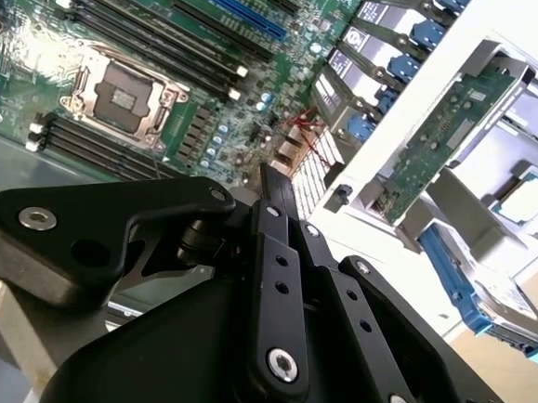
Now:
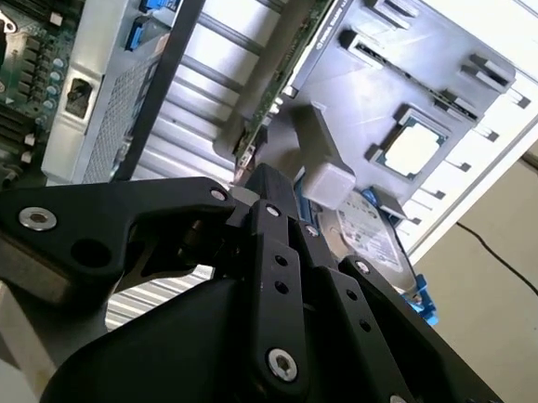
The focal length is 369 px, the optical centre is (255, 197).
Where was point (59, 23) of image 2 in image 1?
[235, 97]
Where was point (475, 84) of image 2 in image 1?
out of view
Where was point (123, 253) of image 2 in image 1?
on the gripper
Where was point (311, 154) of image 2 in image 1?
[470, 219]
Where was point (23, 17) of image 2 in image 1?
[197, 89]
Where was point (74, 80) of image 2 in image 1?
[343, 186]
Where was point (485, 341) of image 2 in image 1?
[507, 347]
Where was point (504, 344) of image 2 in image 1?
hidden
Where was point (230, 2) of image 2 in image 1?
hidden
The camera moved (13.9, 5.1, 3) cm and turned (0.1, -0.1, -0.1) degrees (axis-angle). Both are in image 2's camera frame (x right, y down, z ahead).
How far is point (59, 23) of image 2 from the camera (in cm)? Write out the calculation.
In image 1: (235, 97)
Lens distortion: small
Corrected for the turn = (235, 97) rotated by (-0.1, 0.1, 0.1) degrees = (236, 98)
Parallax in x = 236 - 59 = 177 px
Pixels from centre = 236 - 255 = -19 px
Depth = (focal length * move right - pixels from centre * move ahead) / parallax = (369 * 13.9 - (-19) * 3) / 177 = (5129.1 - (-57)) / 177 = 5186.1 / 177 = 29.3 cm
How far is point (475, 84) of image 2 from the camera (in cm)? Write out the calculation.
In image 1: out of view, so can't triangulate
Depth ~ 33.9 cm
